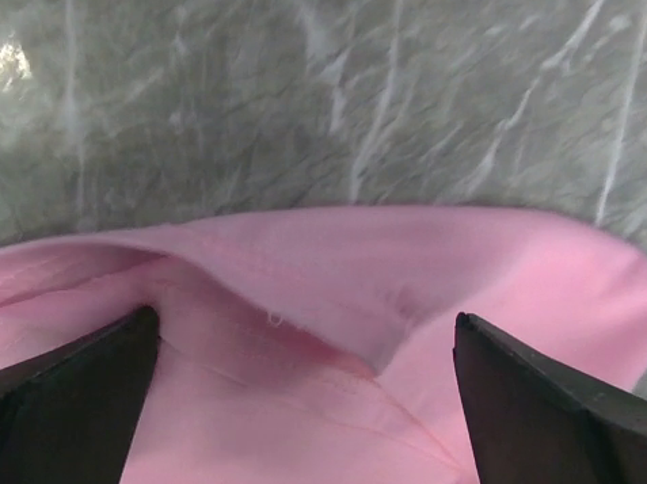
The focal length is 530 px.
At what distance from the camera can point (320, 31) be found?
0.477 ft

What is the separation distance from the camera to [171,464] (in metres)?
0.171

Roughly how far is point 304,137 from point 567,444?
0.105 m

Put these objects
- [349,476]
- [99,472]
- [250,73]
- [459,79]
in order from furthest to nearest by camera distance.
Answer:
1. [349,476]
2. [459,79]
3. [250,73]
4. [99,472]

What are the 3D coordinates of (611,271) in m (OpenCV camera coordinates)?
(0.112, 0.012, 0.206)

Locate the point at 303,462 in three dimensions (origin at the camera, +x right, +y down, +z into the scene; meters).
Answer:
(-0.007, 0.079, 0.186)

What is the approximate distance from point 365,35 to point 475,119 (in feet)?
0.153

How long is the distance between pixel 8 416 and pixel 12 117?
0.075 metres

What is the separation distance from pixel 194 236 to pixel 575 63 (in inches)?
5.44

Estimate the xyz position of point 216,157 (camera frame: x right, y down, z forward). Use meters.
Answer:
(-0.029, -0.023, 0.145)

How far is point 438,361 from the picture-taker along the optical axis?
194mm

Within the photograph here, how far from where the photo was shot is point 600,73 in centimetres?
18.5

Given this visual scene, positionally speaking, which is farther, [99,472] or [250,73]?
[250,73]

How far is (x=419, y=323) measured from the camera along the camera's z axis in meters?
0.186

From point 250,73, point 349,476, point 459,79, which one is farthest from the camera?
point 349,476

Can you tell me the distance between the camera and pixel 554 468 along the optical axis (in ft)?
0.271

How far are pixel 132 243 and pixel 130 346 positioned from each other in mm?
27

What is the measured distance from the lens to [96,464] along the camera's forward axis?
113 millimetres

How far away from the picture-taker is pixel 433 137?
6.62 inches

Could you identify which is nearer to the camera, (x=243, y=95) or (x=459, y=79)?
(x=243, y=95)

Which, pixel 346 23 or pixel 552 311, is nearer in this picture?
pixel 346 23

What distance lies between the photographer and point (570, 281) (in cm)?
20.0
